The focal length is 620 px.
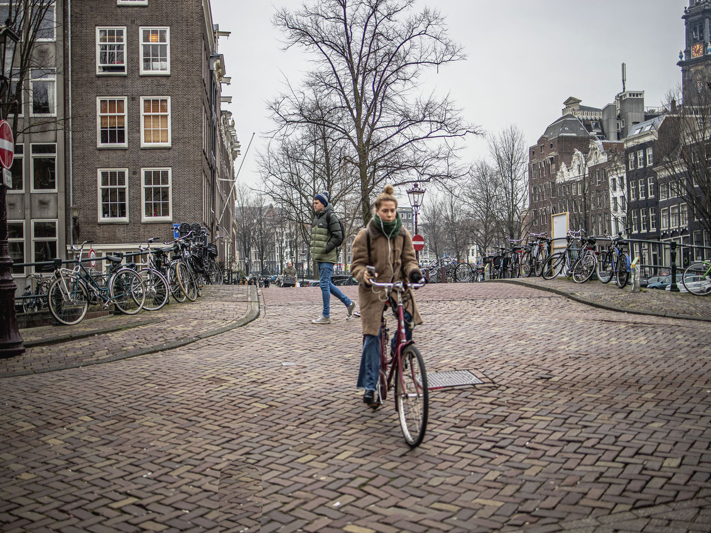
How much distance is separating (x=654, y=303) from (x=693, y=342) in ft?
13.8

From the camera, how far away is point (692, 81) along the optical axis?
3035 centimetres

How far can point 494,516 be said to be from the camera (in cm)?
337

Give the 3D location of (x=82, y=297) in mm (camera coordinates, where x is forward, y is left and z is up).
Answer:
(11013, 4889, -552)

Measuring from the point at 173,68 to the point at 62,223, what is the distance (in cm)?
924

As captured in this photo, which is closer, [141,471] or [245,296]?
[141,471]

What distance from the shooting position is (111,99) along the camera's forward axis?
1165 inches

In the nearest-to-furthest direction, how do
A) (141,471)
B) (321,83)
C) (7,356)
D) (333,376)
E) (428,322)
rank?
(141,471)
(333,376)
(7,356)
(428,322)
(321,83)

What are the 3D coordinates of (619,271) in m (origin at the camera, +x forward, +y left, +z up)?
(14.65, -6.28, -0.12)

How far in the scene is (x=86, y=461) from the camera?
14.3 ft

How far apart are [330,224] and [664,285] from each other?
1075 inches

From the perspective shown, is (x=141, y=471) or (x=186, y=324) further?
(x=186, y=324)

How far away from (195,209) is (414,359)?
26503mm

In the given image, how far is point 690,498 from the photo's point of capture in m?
3.51

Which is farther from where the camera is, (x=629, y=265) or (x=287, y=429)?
(x=629, y=265)

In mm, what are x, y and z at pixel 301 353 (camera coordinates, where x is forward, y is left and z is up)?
(7940, 702, -1119)

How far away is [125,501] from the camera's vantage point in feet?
12.1

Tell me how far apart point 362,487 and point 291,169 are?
35993 millimetres

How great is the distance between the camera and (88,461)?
14.3 ft

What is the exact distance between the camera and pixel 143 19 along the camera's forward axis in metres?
29.7

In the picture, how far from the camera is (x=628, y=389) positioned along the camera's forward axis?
579 centimetres

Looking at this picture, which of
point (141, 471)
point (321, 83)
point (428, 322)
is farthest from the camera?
point (321, 83)

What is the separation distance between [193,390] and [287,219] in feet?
96.5
